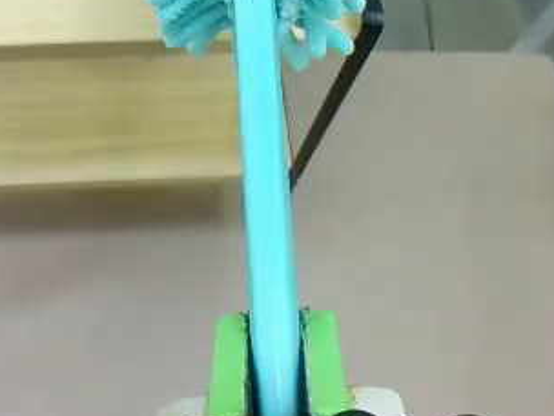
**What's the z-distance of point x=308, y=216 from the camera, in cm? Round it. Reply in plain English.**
Measured from the camera, point x=308, y=216 is 65 centimeters away.

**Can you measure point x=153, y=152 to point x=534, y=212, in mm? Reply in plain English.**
A straight line from point x=153, y=152 to point x=534, y=212 would be 447 millimeters long.

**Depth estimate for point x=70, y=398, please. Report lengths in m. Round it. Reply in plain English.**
The estimated depth of point x=70, y=398 from the camera is 0.55 meters.

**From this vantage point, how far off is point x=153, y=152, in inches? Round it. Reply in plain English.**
Relative to the camera, point x=153, y=152 sits at a depth of 18 inches.

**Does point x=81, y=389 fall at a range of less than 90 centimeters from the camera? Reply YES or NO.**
YES

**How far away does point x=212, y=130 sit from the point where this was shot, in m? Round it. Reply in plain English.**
Seen from the camera, point x=212, y=130 lies at a depth of 0.48 meters.

